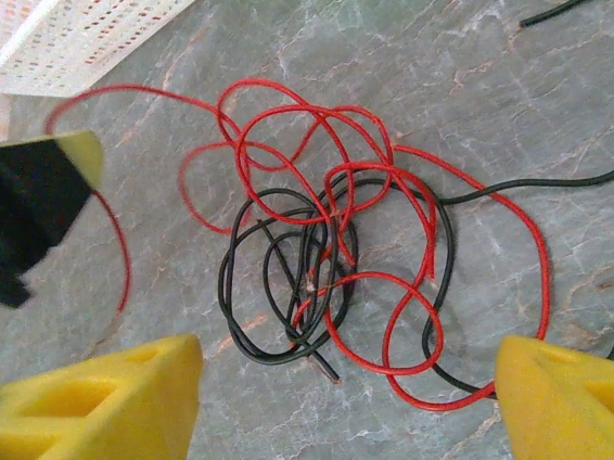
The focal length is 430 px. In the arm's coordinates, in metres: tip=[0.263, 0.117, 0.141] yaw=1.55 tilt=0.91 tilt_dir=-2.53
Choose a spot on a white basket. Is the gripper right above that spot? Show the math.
White basket: at (79, 1)
Spot straight below the gripper: (517, 324)
Offset right in the picture: about -0.288 m
Offset up in the picture: about 0.243 m
Picture right, in the arm's axes = (cos(yaw), sin(yaw)) = (cos(1.55), sin(1.55)) = (0.021, 1.000)
Picture up, in the arm's axes = (-sin(yaw), cos(yaw)) = (-1.000, 0.021)
Move = offset right * picture right + offset up * picture up = -0.288 * (0.021, 1.000) + 0.243 * (-1.000, 0.021) = (-0.249, -0.283) m
Target = tip + move = (0.263, 0.117) + (-0.249, -0.283) = (0.014, -0.166) m
Length of the move = sqrt((-0.249)^2 + (-0.283)^2) = 0.377 m
Lined up (within 0.02 m)? 0.377 >= 0.02, so no
